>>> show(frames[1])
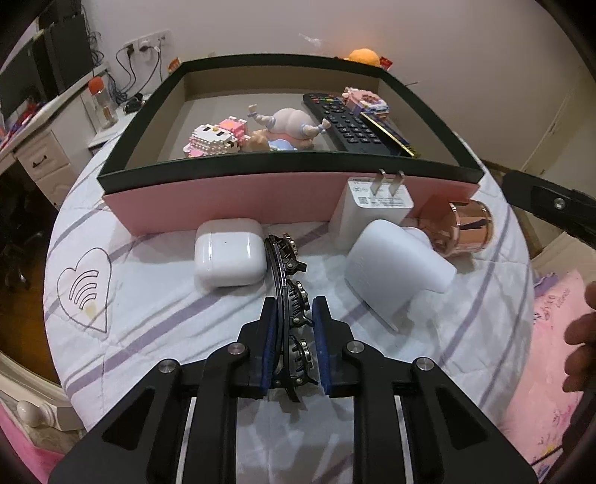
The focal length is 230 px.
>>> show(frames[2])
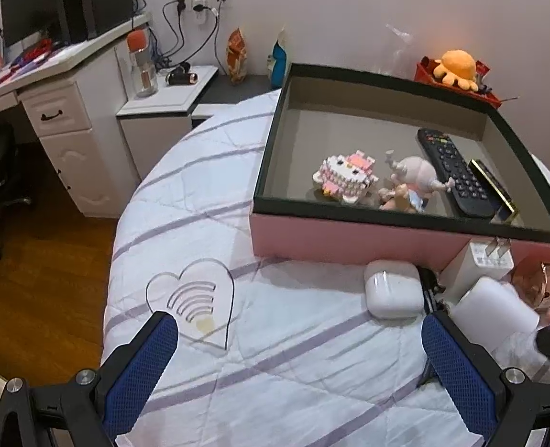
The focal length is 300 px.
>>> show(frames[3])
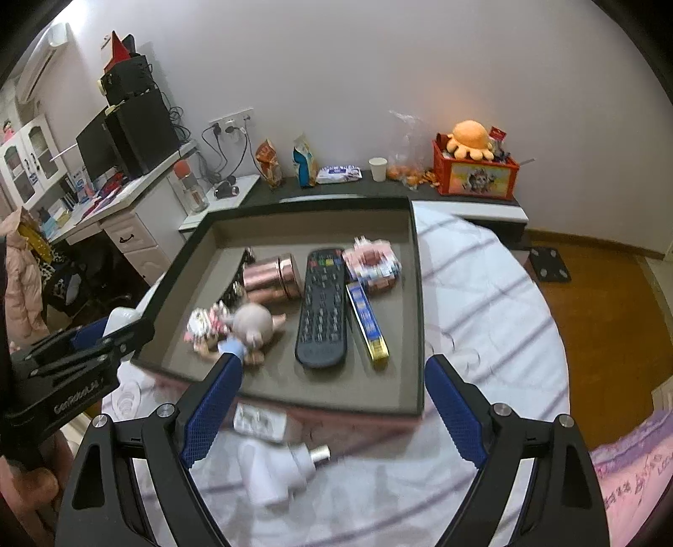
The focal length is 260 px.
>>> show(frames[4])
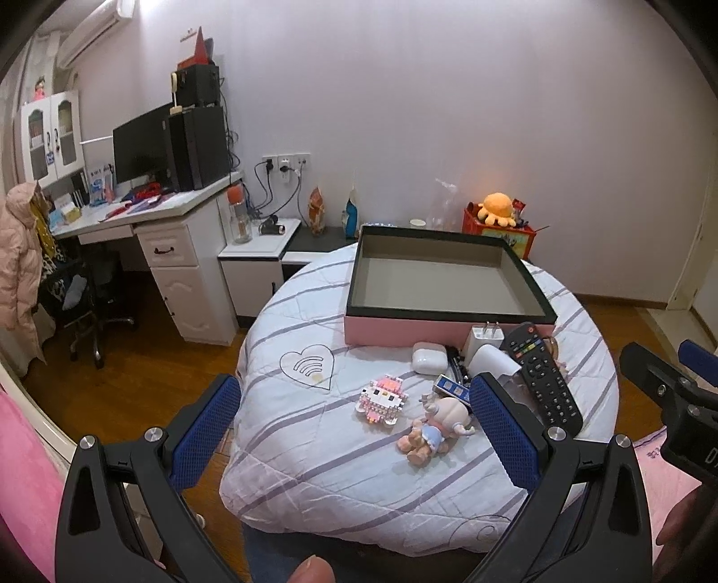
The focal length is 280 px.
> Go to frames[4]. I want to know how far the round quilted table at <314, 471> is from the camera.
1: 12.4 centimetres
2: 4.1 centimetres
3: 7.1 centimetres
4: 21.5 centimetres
4
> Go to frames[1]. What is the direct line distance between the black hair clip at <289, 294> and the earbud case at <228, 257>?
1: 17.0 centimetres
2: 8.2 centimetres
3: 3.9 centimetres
3
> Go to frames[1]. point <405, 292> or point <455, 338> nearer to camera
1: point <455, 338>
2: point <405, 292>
2
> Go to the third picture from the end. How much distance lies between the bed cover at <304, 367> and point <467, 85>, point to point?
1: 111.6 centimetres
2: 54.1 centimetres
1
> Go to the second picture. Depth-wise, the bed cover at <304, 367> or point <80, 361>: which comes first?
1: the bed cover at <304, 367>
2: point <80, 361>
1
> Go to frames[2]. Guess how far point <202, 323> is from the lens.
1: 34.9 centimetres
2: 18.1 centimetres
2
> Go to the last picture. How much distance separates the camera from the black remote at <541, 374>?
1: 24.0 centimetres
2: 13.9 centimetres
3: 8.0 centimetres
1
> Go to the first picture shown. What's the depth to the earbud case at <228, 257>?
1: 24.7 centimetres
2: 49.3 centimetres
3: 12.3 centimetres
3
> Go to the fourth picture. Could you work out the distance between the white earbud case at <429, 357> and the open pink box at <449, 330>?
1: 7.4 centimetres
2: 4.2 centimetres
2
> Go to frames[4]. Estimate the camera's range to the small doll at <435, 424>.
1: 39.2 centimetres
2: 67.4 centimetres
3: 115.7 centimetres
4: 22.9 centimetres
4
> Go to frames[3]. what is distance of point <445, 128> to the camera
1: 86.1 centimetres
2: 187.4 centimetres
1
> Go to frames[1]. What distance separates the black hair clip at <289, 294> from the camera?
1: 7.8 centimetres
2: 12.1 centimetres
2
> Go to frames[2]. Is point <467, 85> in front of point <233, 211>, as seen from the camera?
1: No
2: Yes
1
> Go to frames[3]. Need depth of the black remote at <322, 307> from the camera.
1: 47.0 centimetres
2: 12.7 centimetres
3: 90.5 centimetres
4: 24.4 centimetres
4
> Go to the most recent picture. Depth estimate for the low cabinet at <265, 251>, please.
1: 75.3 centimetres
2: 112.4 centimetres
2
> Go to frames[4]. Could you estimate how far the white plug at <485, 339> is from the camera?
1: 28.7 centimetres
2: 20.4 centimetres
1
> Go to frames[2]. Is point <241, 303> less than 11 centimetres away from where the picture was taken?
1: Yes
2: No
2
